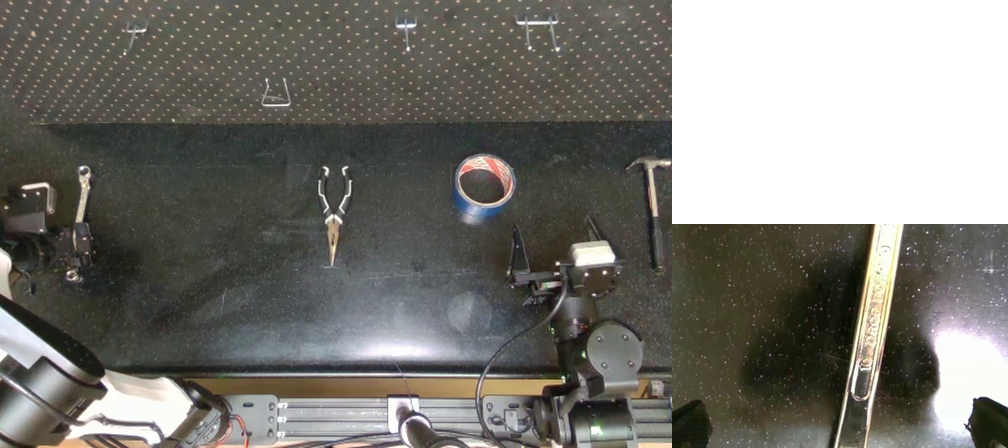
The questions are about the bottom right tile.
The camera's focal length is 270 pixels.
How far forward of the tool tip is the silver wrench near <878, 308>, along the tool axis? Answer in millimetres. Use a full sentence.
The fingertips would draw even with the silver wrench near <878, 308> after a forward move of 34 millimetres.
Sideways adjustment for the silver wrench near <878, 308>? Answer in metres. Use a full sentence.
Relative to the jaws, the side-to-side position of the silver wrench near <878, 308> is 0.016 metres right.
